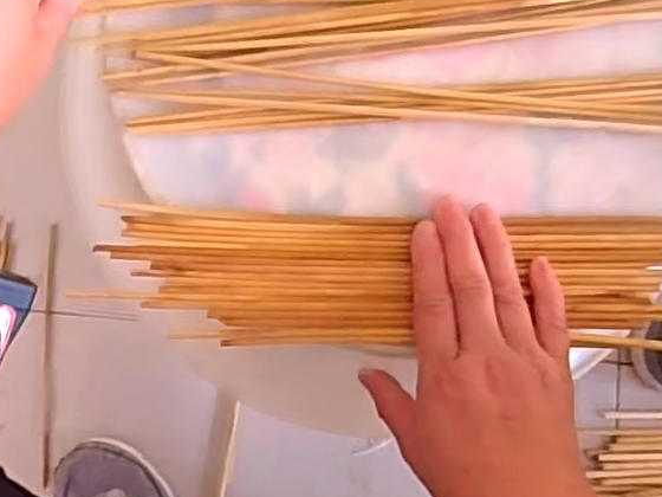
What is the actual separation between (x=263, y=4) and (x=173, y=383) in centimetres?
40.7

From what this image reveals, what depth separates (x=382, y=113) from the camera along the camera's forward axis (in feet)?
1.295

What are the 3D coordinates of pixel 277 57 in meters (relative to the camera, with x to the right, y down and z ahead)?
(-0.029, -0.103, 0.393)

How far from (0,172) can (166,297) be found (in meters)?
0.406

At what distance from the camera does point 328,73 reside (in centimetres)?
39.4

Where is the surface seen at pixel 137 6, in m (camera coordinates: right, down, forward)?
(-0.103, -0.129, 0.385)

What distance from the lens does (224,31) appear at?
391 mm

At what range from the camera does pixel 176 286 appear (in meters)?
0.375

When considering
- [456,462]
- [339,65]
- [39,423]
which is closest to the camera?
[456,462]

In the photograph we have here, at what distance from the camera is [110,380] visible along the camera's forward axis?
687 millimetres

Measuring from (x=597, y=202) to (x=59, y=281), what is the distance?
1.626 feet

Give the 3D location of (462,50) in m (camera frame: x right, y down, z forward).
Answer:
(0.070, -0.106, 0.395)

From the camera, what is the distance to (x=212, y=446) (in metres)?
0.687

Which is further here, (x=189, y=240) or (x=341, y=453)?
(x=341, y=453)

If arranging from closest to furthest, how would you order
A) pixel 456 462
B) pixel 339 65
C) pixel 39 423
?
pixel 456 462
pixel 339 65
pixel 39 423

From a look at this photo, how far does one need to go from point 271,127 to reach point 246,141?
0.015 meters

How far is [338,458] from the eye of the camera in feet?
2.252

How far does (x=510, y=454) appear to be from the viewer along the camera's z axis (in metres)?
0.350

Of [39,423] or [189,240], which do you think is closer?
[189,240]

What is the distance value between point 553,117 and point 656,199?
0.069 m

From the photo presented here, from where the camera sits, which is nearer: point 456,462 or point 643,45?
point 456,462

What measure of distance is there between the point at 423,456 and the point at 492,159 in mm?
158

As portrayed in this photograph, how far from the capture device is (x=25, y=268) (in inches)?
27.80
